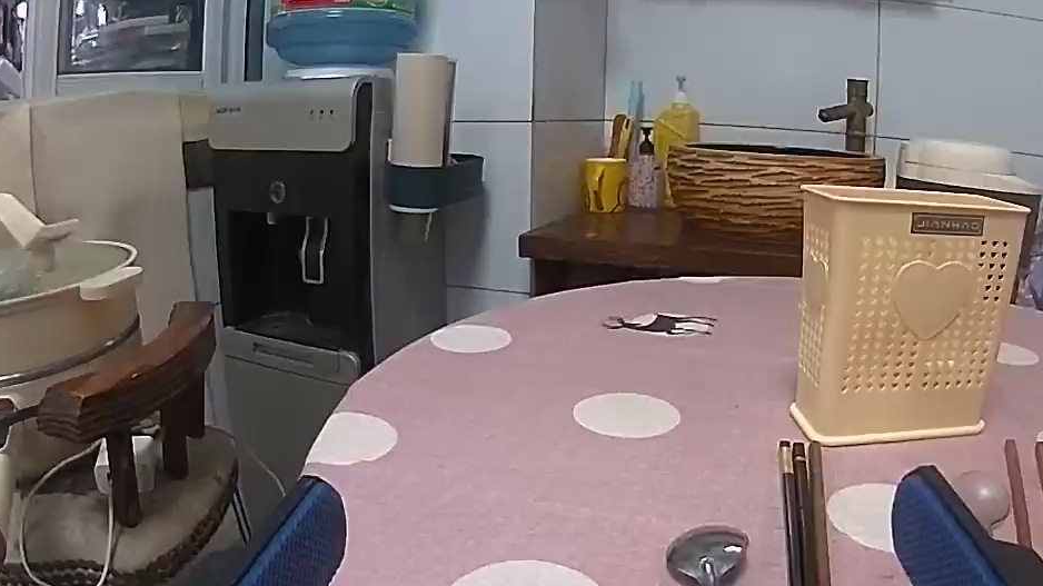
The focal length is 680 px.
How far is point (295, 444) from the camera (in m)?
1.043
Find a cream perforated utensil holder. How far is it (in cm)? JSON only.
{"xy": [909, 276], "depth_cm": 37.7}
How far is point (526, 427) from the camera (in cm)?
42.3
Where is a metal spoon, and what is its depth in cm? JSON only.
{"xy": [705, 557], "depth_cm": 28.0}
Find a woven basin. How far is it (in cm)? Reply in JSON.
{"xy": [729, 186], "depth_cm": 103.9}
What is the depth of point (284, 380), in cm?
101.8
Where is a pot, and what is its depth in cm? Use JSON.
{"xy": [32, 336], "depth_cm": 40.5}
